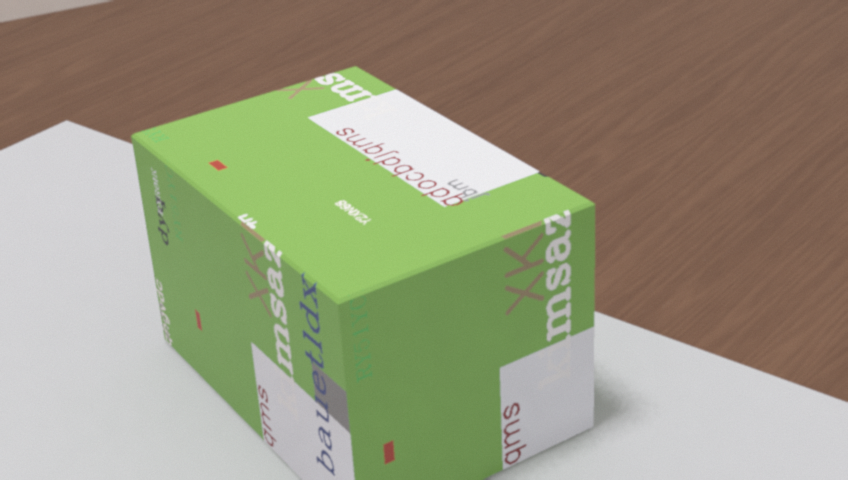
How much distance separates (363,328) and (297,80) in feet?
8.874

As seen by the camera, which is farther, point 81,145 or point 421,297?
point 81,145

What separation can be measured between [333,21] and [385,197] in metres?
2.958

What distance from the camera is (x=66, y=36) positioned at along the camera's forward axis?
3.293 m

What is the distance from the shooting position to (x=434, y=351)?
0.357 m

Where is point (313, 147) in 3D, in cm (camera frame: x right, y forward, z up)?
(-3.0, 40.3, 2.5)

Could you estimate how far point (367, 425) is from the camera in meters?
0.354

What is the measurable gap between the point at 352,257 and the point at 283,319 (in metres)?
0.027

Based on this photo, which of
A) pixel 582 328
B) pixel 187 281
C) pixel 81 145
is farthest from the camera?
pixel 81 145

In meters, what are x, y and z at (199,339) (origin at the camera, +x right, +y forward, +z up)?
(-0.064, 0.423, -0.028)

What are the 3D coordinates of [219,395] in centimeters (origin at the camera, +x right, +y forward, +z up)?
(-5.9, 42.6, -4.5)

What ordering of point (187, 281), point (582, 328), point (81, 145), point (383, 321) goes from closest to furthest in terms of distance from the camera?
point (383, 321) < point (582, 328) < point (187, 281) < point (81, 145)

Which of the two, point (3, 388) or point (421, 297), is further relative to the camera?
point (3, 388)

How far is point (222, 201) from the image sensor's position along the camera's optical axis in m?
0.378

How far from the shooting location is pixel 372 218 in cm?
36.6

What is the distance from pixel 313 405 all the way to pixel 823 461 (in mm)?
134

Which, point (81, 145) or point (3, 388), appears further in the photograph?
point (81, 145)

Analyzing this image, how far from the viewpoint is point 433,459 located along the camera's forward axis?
0.372 metres

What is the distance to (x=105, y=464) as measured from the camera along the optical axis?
40.0 cm

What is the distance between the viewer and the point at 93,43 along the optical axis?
3.248m

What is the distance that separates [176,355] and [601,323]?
129mm

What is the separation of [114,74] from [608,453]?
2.813 meters

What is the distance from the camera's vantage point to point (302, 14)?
131.37 inches
